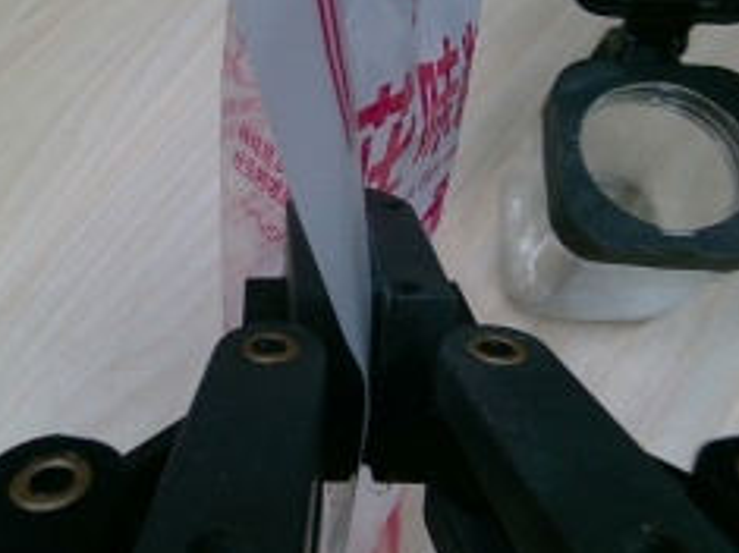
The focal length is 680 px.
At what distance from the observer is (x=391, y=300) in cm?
8.1

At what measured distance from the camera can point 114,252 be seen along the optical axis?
0.29 meters

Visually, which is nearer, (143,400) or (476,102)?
(143,400)

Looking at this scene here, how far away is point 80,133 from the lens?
12.26 inches

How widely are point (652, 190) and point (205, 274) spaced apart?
20.6cm

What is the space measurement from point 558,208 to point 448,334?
0.16 m

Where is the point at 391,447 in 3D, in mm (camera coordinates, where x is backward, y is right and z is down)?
(-85, 2, 21)

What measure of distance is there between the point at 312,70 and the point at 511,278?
23.9 cm

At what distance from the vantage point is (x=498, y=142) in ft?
1.08

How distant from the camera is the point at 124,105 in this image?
0.32 meters

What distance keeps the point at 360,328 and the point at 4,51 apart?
32.7 cm

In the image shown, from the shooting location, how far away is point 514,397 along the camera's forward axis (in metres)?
0.07

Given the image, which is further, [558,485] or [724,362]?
[724,362]

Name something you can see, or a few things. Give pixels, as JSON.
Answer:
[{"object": "red-and-white bag", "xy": [372, 58]}]

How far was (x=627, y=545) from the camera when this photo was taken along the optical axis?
0.05m

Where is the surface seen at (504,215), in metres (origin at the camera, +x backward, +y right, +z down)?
(-0.310, 0.059, -0.028)

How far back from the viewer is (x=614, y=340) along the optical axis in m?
0.30

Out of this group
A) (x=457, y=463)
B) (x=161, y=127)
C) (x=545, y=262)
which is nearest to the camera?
(x=457, y=463)
